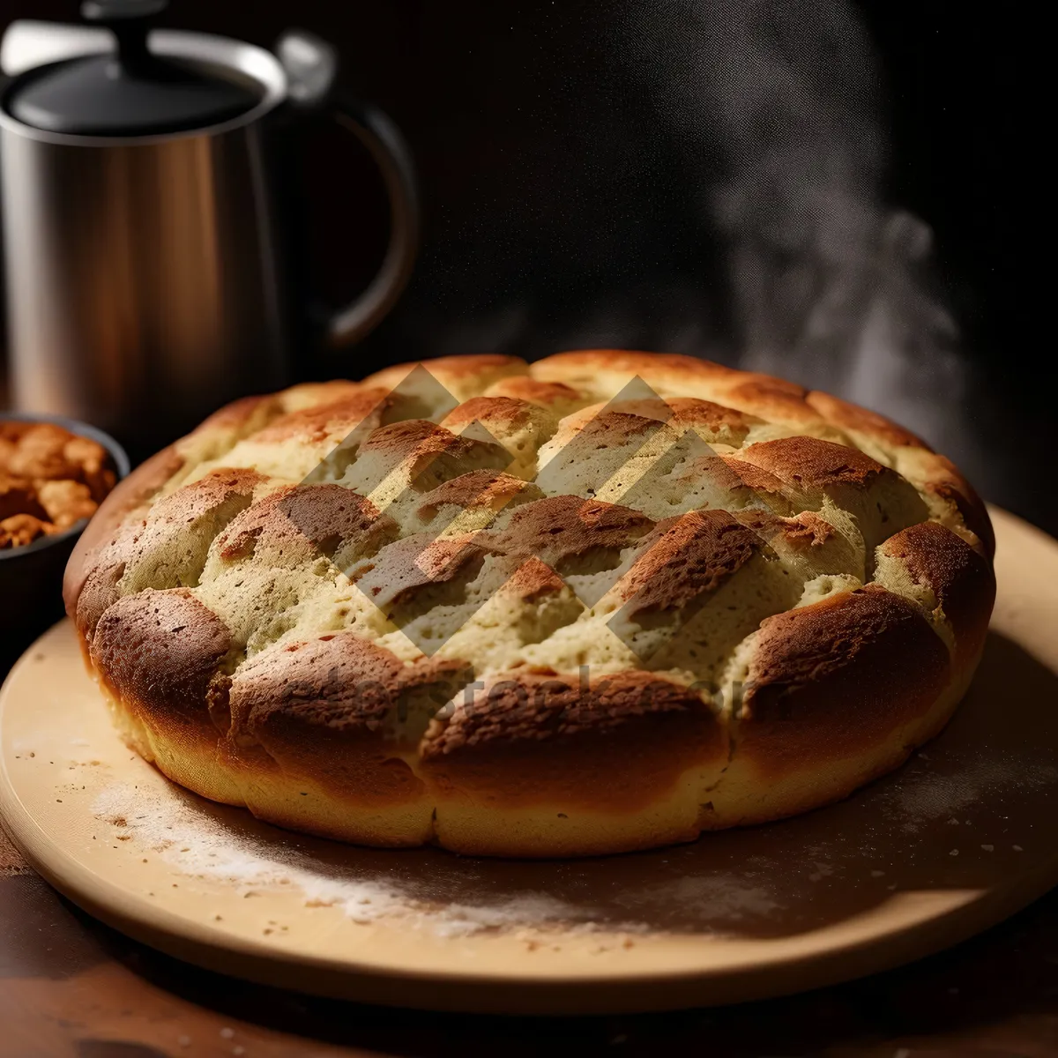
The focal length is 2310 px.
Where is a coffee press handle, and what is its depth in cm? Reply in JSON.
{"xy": [391, 163], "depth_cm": 79.9}
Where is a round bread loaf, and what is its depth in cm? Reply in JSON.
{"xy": [535, 604], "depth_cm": 58.9}
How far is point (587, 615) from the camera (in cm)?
58.9
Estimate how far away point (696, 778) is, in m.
0.57
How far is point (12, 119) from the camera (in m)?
0.78
